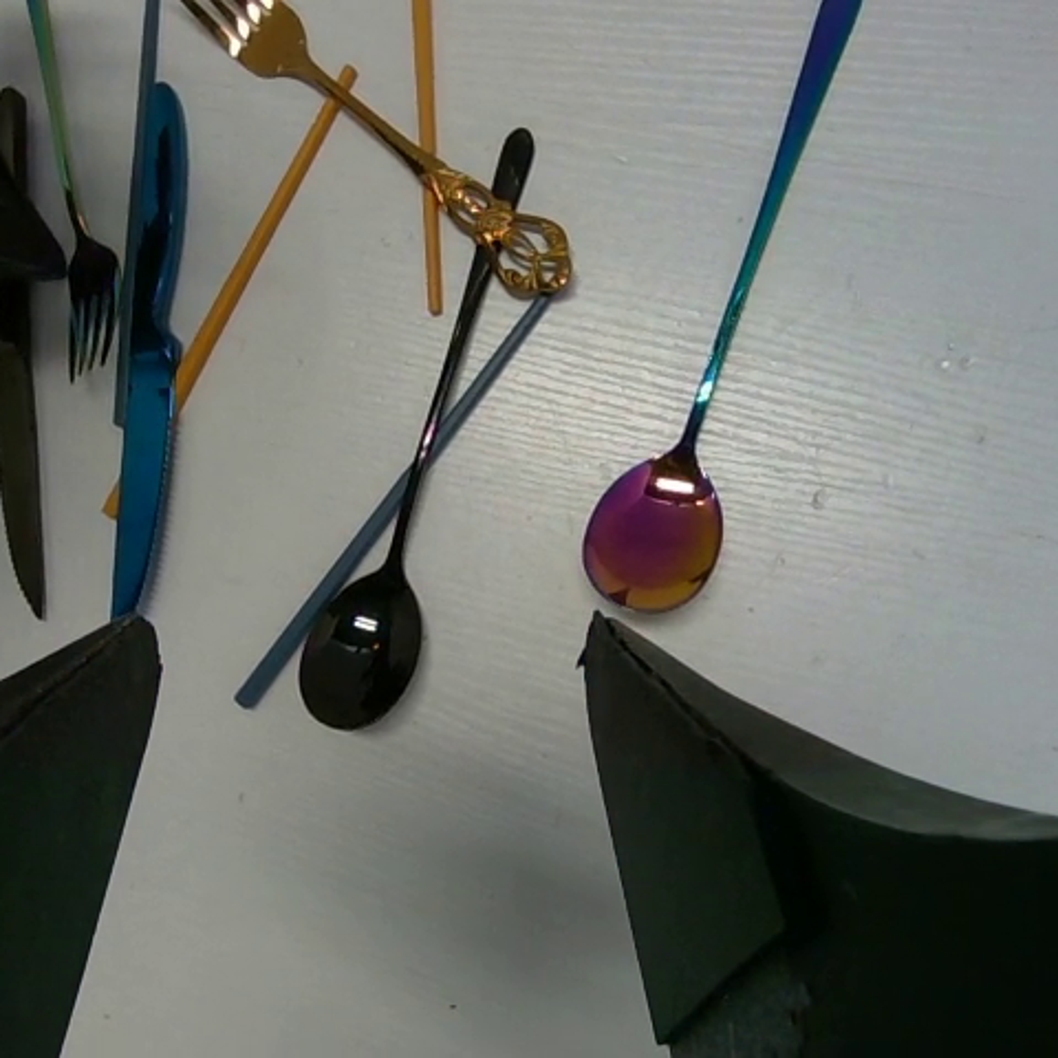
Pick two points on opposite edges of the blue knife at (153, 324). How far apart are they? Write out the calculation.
Physical span ≈ 19.8 cm
Opposite edges: (141, 595), (164, 84)
Apparent span = √((164 − 141)² + (595 − 84)²) = 512 px
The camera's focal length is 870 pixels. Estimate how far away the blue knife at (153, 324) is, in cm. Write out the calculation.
Distance from the camera = focal length × physical span / apparent span = 870 × 19.8 / 512 = 33.6 cm
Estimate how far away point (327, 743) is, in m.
0.303
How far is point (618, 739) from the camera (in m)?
0.126
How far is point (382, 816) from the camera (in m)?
0.297
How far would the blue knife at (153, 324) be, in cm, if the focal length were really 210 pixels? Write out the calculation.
Distance from the camera = focal length × physical span / apparent span = 210 × 19.8 / 512 = 8.1 cm
